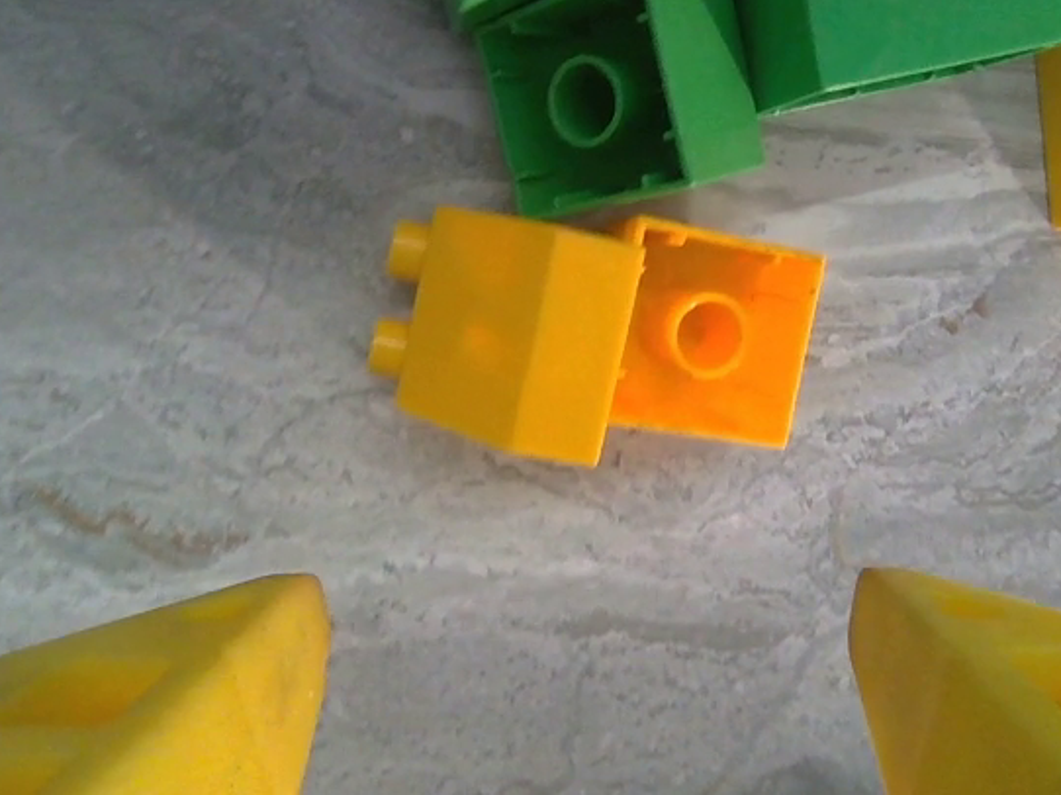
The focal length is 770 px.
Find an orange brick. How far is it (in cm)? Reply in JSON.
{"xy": [719, 347], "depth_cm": 12.2}
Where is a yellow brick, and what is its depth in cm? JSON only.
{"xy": [521, 337], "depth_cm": 10.5}
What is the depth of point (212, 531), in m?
0.128
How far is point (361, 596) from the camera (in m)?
0.135
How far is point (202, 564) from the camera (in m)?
0.129
